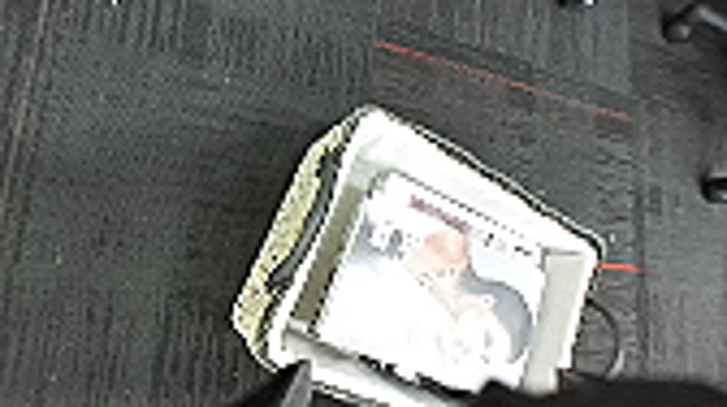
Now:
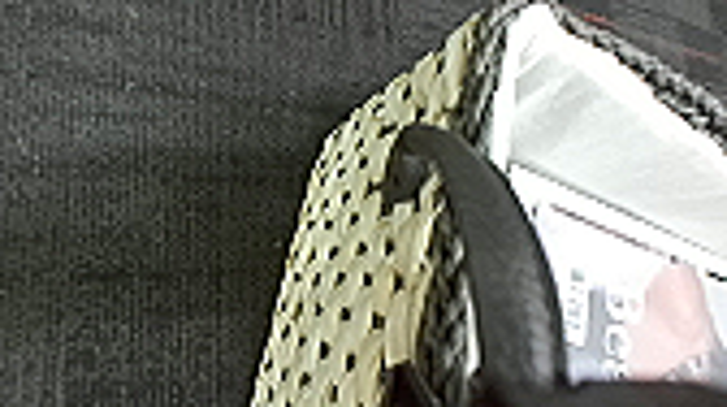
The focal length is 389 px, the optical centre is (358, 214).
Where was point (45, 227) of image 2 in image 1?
[182, 178]
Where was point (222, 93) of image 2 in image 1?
[265, 122]
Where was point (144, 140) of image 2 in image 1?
[227, 143]
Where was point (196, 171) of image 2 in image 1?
[248, 160]
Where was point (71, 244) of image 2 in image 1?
[192, 187]
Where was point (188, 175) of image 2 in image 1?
[244, 162]
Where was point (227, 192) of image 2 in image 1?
[261, 172]
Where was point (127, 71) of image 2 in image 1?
[222, 109]
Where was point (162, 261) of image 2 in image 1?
[228, 201]
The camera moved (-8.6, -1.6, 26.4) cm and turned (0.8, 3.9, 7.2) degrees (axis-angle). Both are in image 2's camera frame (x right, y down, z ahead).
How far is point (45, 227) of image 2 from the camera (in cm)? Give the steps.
In image 1: (182, 178)
Lens distortion: small
Corrected for the turn = (182, 178) rotated by (-0.8, -3.9, -7.2) degrees = (146, 207)
Parallax in x = 146 - 45 = 101 px
Pixels from centre = 146 - 358 = -212 px
Depth = (focal length · move right - pixels from centre · move ahead) / parallax = (389 · (-8.6) - (-212) · 26.4) / 101 = (-3345.4 - (-5596.8)) / 101 = 2251.4 / 101 = 22.3 cm
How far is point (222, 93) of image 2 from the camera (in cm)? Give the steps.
In image 1: (265, 122)
Lens distortion: small
Corrected for the turn = (265, 122) rotated by (-0.8, -3.9, -7.2) degrees = (226, 140)
Parallax in y = 140 - 93 = 47 px
Pixels from centre = 140 - 214 = -74 px
Depth = (focal length · move down - pixels from centre · move ahead) / parallax = (389 · (-1.6) - (-74) · 26.4) / 47 = (-622.4 - (-1953.6)) / 47 = 1331.2 / 47 = 28.3 cm
